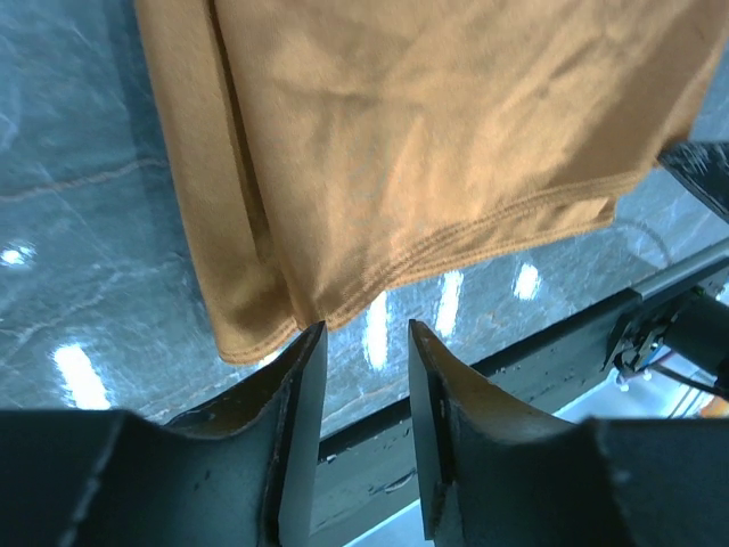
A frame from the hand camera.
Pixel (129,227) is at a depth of 4.9 in.
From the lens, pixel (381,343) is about 8.6 in away.
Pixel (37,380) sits 5.3 in from the camera.
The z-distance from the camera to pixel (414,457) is 12.1 in.
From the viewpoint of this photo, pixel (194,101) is 4.4 in away.
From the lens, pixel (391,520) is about 13.7 in away.
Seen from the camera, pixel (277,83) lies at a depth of 4.7 in.
